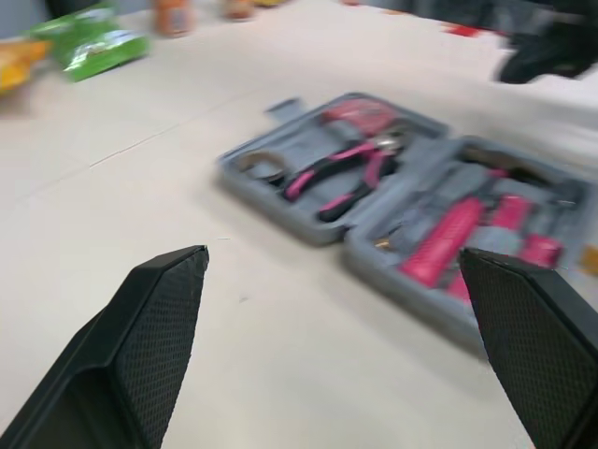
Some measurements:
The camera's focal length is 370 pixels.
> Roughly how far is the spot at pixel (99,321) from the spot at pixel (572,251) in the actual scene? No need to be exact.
29cm
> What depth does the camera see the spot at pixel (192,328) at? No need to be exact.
9cm
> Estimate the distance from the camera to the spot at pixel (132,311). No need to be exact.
6cm
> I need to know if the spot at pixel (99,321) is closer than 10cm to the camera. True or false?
True
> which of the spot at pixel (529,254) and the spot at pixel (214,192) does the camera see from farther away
The spot at pixel (214,192)
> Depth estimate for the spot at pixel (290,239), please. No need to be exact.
26cm
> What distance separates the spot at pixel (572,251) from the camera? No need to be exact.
25cm
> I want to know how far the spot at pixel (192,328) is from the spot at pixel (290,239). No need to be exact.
18cm
